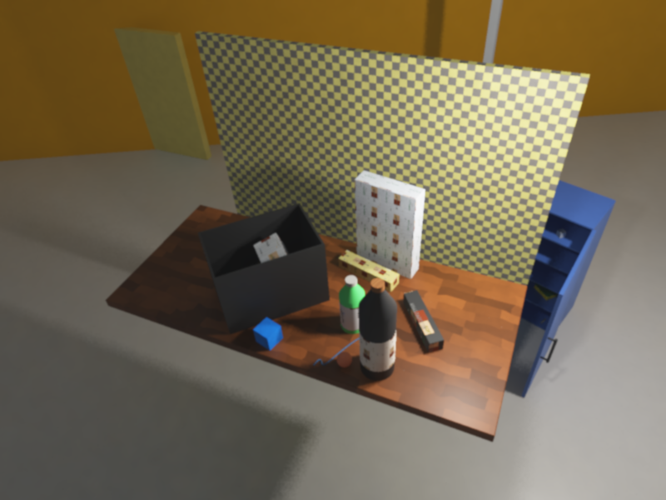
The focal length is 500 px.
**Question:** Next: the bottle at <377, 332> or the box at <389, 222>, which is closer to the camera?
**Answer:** the bottle

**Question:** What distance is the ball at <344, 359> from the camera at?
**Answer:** about 128 cm

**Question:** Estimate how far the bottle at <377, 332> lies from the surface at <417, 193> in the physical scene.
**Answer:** about 41 cm

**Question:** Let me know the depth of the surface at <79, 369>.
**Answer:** about 242 cm

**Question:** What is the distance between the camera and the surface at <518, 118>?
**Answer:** about 138 cm

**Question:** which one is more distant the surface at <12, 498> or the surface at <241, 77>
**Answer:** the surface at <12, 498>

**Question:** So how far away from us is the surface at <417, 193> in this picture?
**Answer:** about 133 cm

